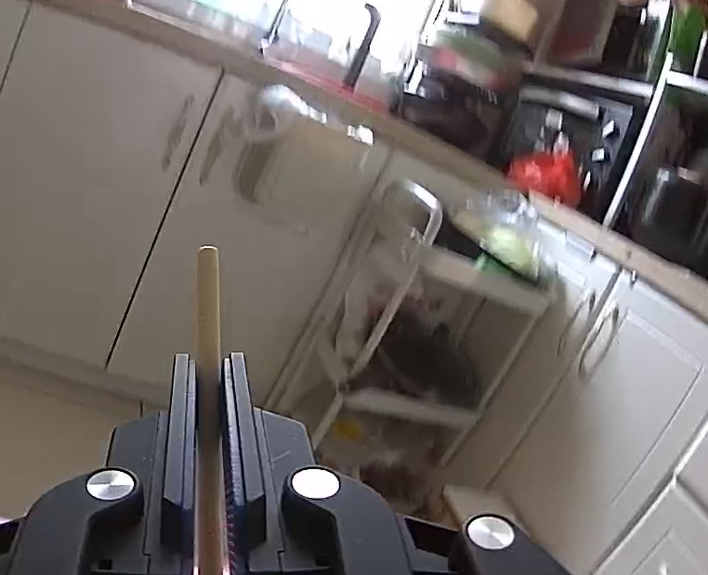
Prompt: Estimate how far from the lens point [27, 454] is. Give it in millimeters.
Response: Depth: 886 mm.

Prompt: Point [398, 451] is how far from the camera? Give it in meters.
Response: 1.180 m or so.

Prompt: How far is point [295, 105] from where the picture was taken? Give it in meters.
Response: Roughly 0.900 m.

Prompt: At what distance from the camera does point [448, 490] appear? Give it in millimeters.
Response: 1012 mm from the camera.

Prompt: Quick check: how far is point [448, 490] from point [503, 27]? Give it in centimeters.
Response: My estimate is 115.9 cm.

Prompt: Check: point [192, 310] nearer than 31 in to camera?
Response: no

